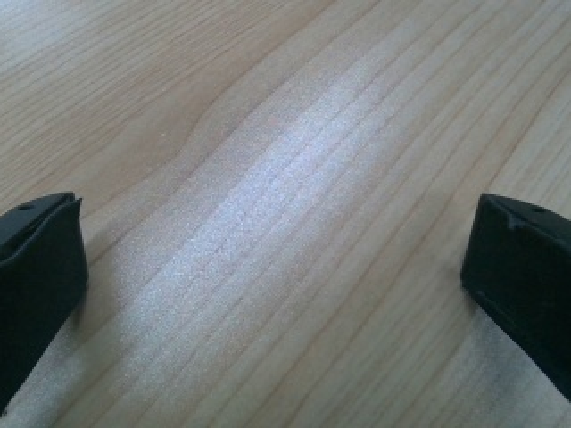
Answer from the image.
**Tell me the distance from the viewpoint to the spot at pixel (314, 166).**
~10.8 centimetres

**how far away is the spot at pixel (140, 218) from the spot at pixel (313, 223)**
~4.5 centimetres

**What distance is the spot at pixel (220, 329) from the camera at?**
~8.9 centimetres

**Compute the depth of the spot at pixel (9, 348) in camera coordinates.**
~5.8 centimetres

